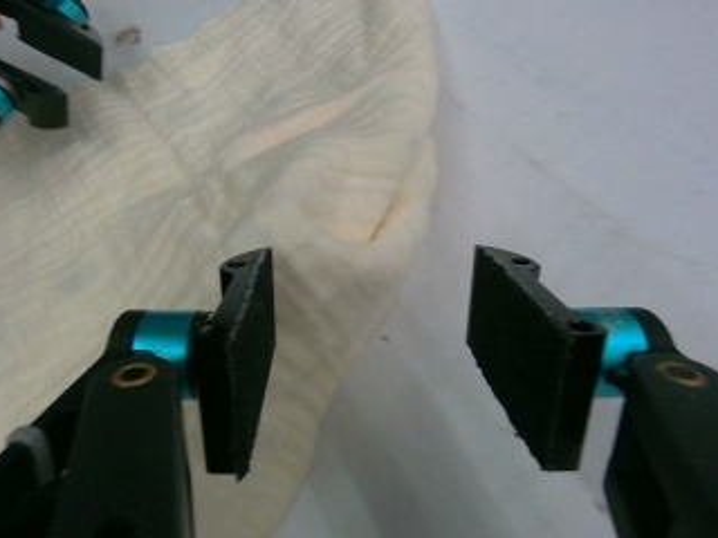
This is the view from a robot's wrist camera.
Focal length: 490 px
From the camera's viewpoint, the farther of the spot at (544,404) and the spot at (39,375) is the spot at (39,375).
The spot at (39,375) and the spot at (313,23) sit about 20 centimetres from each other.
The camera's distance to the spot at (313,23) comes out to 25 centimetres.
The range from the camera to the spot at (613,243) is 16 centimetres.
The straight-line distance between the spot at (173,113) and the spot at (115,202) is 6 centimetres.
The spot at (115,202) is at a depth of 20 centimetres.
